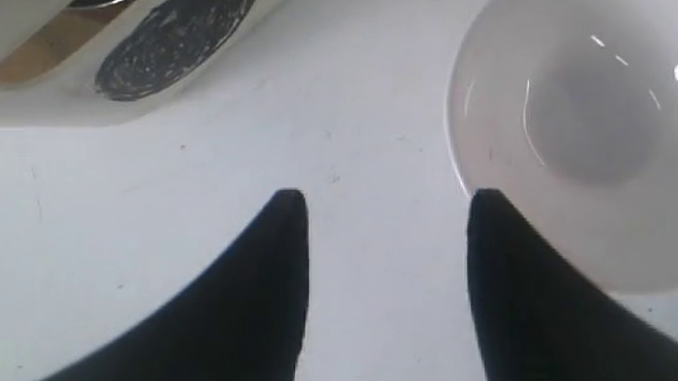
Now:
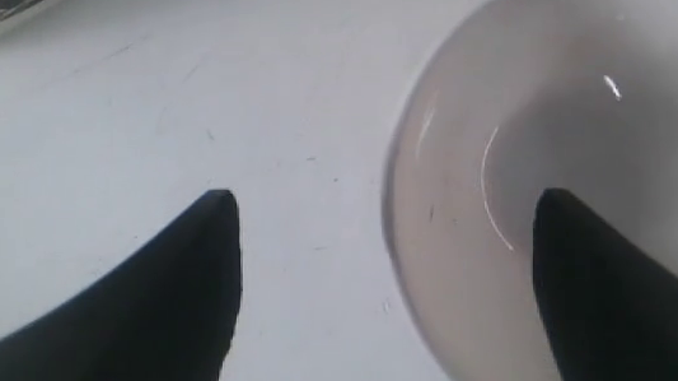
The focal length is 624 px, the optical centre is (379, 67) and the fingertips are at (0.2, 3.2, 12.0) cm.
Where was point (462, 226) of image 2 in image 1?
[515, 160]
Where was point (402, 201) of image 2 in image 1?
[465, 149]
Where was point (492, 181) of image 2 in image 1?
[532, 125]
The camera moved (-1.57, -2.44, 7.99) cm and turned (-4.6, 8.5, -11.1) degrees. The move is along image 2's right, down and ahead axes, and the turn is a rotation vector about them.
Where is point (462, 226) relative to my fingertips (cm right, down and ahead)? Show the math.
Same point in image 1: (515, 160)
Lens distortion: small
Corrected for the turn = (515, 160) rotated by (4.6, -8.5, 11.1) degrees = (405, 123)
Disparity in y = 123 − 226 = -103 px
Pixels from centre = 123 − 67 = 56 px
Depth = (focal length × move down − pixels from centre × move ahead) / disparity = (624 × (-2.44) − 56 × 7.99) / (-103) = (-1522.56 − 447.44) / (-103) = -1970 / (-103) = 19.1 cm
Right of the camera = (x − centre x) × depth / focal length = (462 − 379) × 19.1 / 624 = 2.5 cm
Down from the camera = (y − centre y) × depth / focal length = (226 − 67) × 19.1 / 624 = 4.9 cm
From the fingertips = (right, down, depth) − fingertips = (2.5, 4.9, 19.1) − (0.2, 3.2, 12.0) = (2.3, 1.7, 7.1) cm
Between the fingers? no
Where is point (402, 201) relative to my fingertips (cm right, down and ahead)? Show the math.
Same point in image 1: (465, 149)
Lens distortion: small
Corrected for the turn = (465, 149) rotated by (4.6, -8.5, 11.1) degrees = (360, 104)
Disparity in y = 104 − 201 = -97 px
Pixels from centre = 104 − 67 = 37 px
Depth = (focal length × move down − pixels from centre × move ahead) / disparity = (624 × (-2.44) − 37 × 7.99) / (-97) = (-1522.56 − 295.63) / (-97) = -1818.19 / (-97) = 18.7 cm
Right of the camera = (x − centre x) × depth / focal length = (402 − 379) × 18.7 / 624 = 0.7 cm
Down from the camera = (y − centre y) × depth / focal length = (201 − 67) × 18.7 / 624 = 4.0 cm
From the fingertips = (right, down, depth) − fingertips = (0.7, 4.0, 18.7) − (0.2, 3.2, 12.0) = (0.5, 0.8, 6.7) cm
Between the fingers? no
